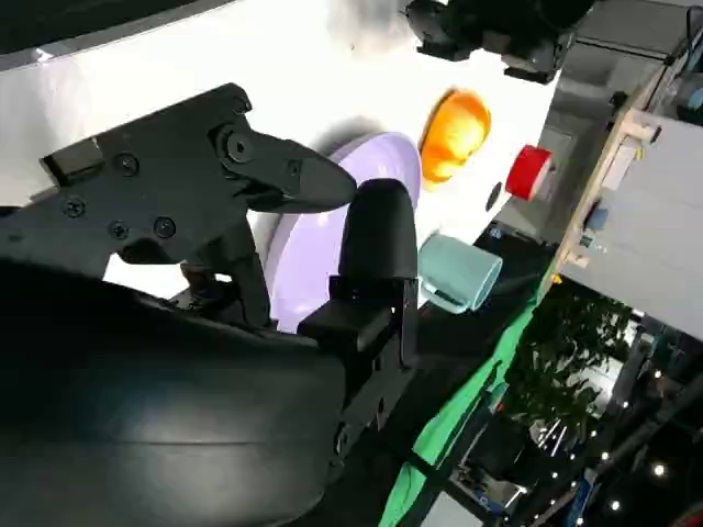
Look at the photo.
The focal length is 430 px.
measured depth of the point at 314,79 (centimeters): 26.4
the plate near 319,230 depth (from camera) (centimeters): 34.5
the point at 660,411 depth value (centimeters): 433.9
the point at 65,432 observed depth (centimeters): 4.9
